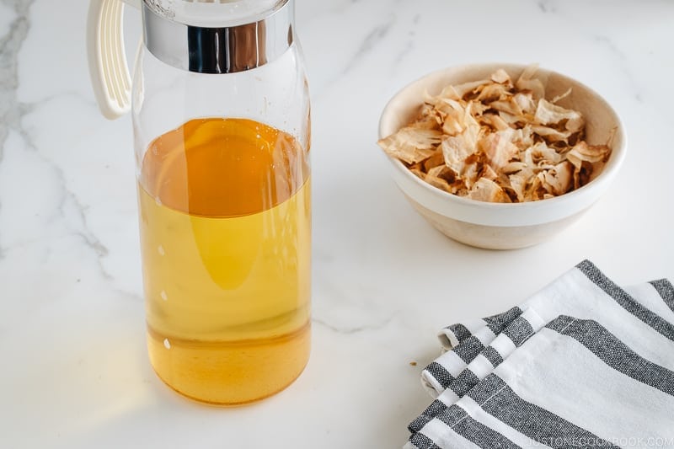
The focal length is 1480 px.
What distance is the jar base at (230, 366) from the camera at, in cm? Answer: I'd estimate 79.3 centimeters.
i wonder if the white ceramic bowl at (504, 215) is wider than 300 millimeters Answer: No.
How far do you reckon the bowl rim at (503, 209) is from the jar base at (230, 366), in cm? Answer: Estimated: 18.7 centimeters.
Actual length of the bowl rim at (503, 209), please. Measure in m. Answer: I make the bowl rim at (503, 209) about 0.138 meters.
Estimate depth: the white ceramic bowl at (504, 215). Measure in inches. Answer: It's about 33.9 inches away.
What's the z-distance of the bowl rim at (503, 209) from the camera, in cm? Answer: Maybe 85.7 centimeters.
